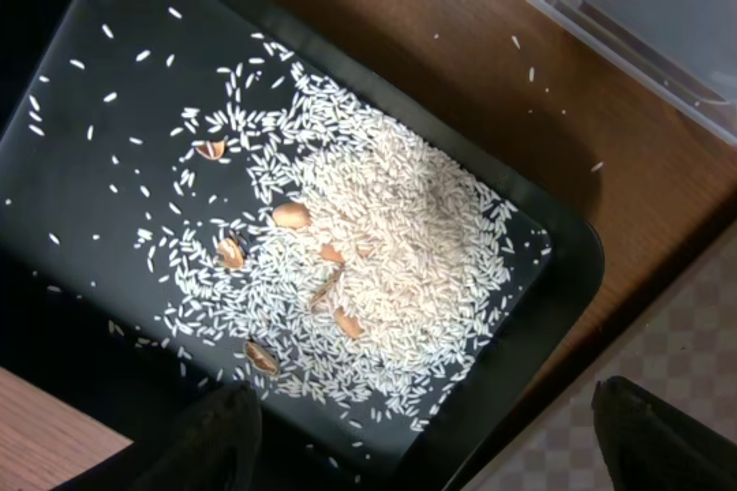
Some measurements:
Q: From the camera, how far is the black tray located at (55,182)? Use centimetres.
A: 20.9 centimeters.
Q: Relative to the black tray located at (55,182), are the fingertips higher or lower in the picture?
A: Lower.
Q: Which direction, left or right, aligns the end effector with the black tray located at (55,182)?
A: Left.
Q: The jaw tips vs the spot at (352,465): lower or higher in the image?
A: Higher.
